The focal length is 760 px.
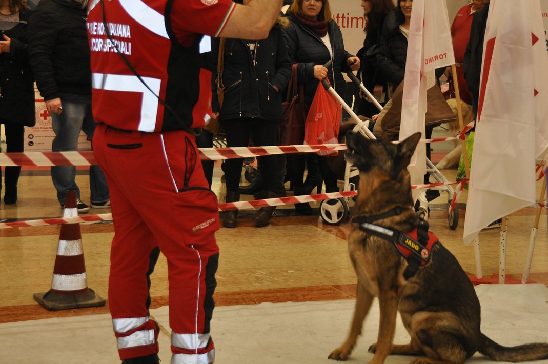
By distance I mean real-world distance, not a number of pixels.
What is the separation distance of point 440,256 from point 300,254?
2.32m

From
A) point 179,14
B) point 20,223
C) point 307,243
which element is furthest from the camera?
point 307,243

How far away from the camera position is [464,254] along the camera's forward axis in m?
5.93

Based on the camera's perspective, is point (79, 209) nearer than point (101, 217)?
No

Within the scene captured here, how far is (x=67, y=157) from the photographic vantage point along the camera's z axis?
412 centimetres

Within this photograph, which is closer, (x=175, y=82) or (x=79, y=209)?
(x=175, y=82)

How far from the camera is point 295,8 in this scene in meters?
6.72

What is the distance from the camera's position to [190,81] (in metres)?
2.77

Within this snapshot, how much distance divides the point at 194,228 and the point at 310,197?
114 inches

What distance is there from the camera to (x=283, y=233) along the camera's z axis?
21.3ft

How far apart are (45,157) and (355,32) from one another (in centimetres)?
604

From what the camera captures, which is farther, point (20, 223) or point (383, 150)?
point (20, 223)

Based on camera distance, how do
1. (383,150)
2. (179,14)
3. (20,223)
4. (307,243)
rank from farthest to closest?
1. (307,243)
2. (20,223)
3. (383,150)
4. (179,14)

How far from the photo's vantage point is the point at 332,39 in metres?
6.90

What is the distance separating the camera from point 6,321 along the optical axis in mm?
4166

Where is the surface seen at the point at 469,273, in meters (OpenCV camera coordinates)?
(1.41, 0.66, 5.44)

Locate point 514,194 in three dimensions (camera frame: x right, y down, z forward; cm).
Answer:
(142, 7, 441)

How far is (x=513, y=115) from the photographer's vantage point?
446 cm

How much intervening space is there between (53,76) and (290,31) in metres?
2.07

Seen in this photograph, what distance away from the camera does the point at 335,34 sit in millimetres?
6915

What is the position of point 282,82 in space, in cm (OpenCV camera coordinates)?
(8, -86, 650)

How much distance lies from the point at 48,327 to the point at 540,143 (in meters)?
3.03

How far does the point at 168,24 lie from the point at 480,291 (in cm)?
296
